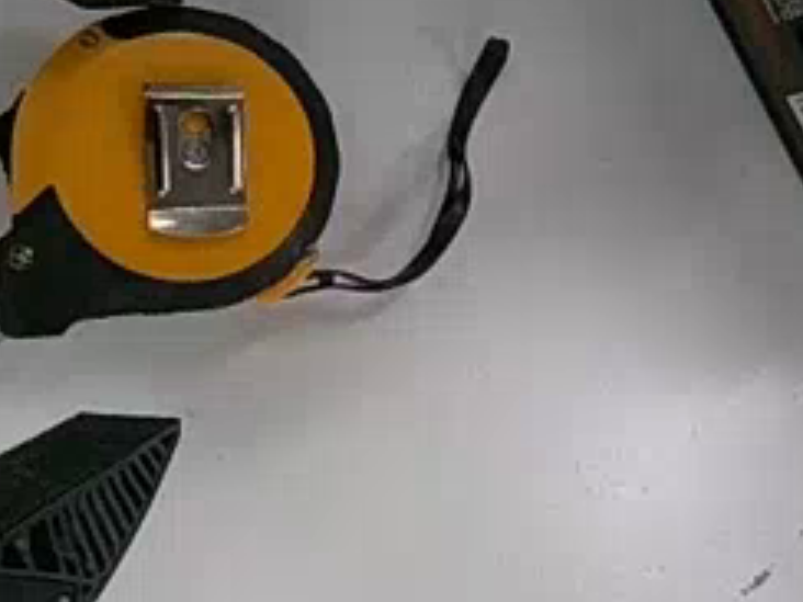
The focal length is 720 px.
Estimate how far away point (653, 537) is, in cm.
26.3
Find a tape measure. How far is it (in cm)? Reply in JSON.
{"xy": [162, 139], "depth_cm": 15.9}
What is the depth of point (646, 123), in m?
0.27
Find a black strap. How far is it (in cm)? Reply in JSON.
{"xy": [327, 281], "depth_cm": 20.6}
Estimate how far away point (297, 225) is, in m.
0.18
